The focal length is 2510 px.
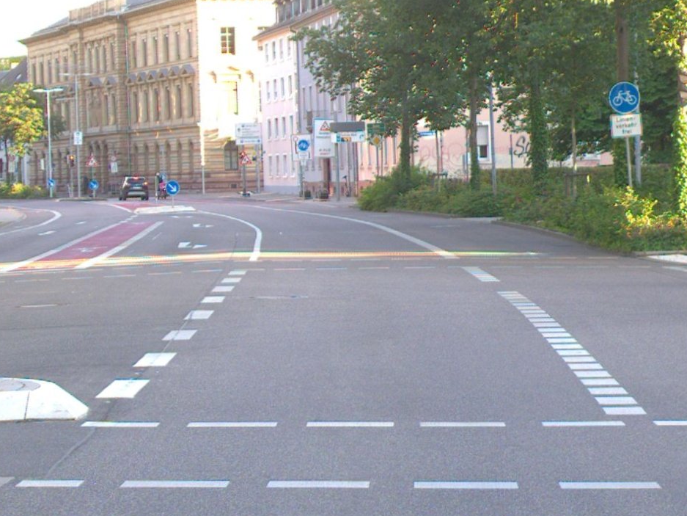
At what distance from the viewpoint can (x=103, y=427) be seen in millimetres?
15124

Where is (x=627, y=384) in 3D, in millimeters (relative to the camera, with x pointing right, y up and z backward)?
(2037, -903, -18012)

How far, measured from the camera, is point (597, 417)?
51.5 ft

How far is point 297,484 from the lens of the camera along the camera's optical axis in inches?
491

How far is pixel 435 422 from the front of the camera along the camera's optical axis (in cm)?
1557

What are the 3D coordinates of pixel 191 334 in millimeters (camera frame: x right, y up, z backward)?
(-1433, -717, -23806)

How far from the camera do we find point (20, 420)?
50.9 feet

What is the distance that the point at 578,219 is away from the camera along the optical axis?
189ft

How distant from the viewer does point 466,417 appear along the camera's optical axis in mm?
15748

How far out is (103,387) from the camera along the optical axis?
18.1 m

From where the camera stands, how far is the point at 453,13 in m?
66.5
